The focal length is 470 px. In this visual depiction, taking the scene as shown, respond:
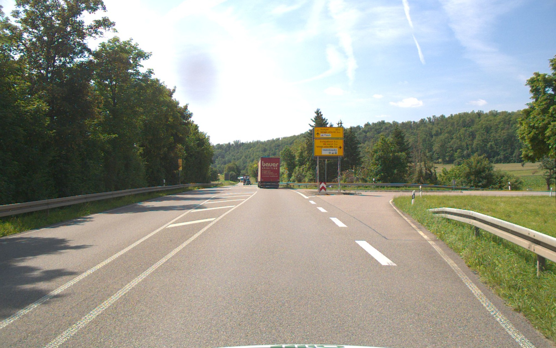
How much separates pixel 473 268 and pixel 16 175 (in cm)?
1898

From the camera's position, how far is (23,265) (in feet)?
27.0

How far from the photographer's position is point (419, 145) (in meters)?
70.9

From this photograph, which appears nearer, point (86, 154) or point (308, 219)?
point (308, 219)

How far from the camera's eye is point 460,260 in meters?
8.43

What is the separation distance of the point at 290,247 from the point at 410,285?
12.0 feet

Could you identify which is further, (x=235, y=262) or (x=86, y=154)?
(x=86, y=154)

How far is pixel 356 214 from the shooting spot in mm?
18819

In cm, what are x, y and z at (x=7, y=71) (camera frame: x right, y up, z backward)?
(-1069, 368, -1818)

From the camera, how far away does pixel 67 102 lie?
78.8ft

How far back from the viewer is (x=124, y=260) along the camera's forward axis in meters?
8.22

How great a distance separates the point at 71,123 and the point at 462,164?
64.8 metres

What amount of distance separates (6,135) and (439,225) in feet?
54.1

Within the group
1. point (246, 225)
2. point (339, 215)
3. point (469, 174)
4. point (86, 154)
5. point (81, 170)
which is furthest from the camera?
point (469, 174)

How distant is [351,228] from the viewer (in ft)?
43.8

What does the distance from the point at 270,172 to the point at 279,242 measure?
49982mm

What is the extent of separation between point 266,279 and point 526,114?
2725 cm

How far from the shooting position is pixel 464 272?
7.42m

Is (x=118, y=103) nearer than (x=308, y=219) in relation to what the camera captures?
No

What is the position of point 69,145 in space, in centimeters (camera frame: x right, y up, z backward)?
(-1150, 131, -2517)

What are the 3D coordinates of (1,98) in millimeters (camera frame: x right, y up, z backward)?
(-10454, 2557, -17374)

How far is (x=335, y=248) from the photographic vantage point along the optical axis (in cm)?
980

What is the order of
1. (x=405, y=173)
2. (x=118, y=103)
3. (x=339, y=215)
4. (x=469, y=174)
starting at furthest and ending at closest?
(x=469, y=174), (x=405, y=173), (x=118, y=103), (x=339, y=215)
